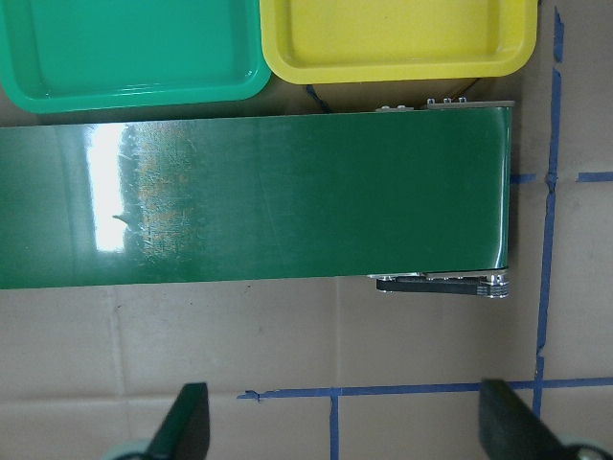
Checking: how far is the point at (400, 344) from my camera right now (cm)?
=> Around 50.3 cm
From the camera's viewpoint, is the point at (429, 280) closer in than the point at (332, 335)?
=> Yes
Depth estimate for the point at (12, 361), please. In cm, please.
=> Around 50.2 cm
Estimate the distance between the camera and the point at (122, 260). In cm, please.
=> Around 40.9 cm
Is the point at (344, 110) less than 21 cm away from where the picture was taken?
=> No
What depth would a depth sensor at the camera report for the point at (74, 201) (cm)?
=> Around 40.0 cm
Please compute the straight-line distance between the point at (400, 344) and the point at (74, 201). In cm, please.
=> Around 36.7 cm
